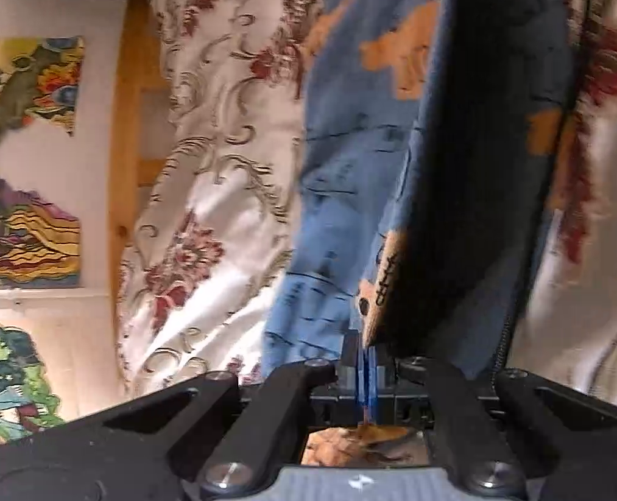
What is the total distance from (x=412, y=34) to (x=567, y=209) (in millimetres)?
122

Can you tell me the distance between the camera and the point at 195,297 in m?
0.449

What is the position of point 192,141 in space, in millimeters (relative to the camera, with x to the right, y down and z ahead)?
(-144, -131, 530)

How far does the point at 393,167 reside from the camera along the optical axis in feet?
0.687

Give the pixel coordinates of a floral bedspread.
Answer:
[225, 68]

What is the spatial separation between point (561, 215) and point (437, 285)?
5.6 centimetres

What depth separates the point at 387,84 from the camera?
21.3cm

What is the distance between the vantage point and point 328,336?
0.213m

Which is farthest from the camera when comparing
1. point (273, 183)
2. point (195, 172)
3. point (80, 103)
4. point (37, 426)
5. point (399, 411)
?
point (80, 103)

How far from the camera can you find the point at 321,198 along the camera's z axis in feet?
0.806

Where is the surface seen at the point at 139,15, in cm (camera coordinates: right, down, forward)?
(-35.1, -46.1, 77.6)

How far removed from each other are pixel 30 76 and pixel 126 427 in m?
0.952

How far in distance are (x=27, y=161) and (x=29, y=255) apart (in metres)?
0.181

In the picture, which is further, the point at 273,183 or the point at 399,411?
the point at 273,183

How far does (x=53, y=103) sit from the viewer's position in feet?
2.516

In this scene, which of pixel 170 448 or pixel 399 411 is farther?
pixel 399 411

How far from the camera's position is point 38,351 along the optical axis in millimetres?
693

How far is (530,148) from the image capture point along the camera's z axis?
0.416 ft
